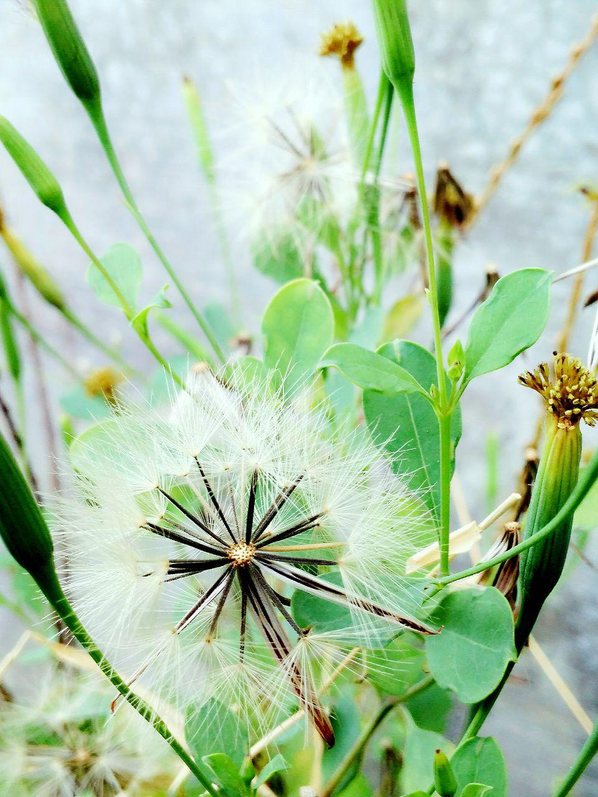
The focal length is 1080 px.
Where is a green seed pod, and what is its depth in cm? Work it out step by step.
Position in the image: (352, 83)
Edges: (339, 22), (363, 162)
Size in pixels = √((363 - 339)² + (162 - 22)²) = 142 px
Real size ≈ 2.3 cm
Depth = focal length · real size / size in pixels = 1080 · 2.3 / 142 = 17.5 cm
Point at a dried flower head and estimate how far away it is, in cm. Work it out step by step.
Position in the image: (234, 545)
Edges: (78, 488), (426, 628)
Size in pixels = √((426 - 78)² + (628 - 488)²) = 375 px
Real size ≈ 4.8 cm
Depth = focal length · real size / size in pixels = 1080 · 4.8 / 375 = 13.8 cm
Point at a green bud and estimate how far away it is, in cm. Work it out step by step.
Position in the image: (199, 127)
Edges: (185, 76), (211, 182)
Size in pixels = √((211 - 185)² + (182 - 76)²) = 109 px
Real size ≈ 1.9 cm
Depth = focal length · real size / size in pixels = 1080 · 1.9 / 109 = 18.8 cm
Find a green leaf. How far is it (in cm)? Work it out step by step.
Position in the image: (412, 423)
Edges: (395, 340), (437, 523)
Size in pixels = √((437 - 395)² + (523 - 340)²) = 188 px
Real size ≈ 2.4 cm
Depth = focal length · real size / size in pixels = 1080 · 2.4 / 188 = 13.8 cm
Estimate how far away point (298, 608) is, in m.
0.131
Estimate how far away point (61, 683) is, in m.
0.184
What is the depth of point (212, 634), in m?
0.136
